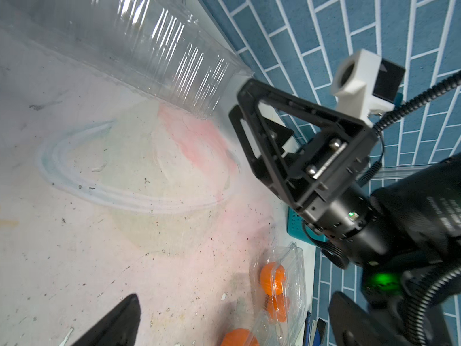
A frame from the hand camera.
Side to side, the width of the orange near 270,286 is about 5.1 cm.
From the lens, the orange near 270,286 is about 39.1 cm away.
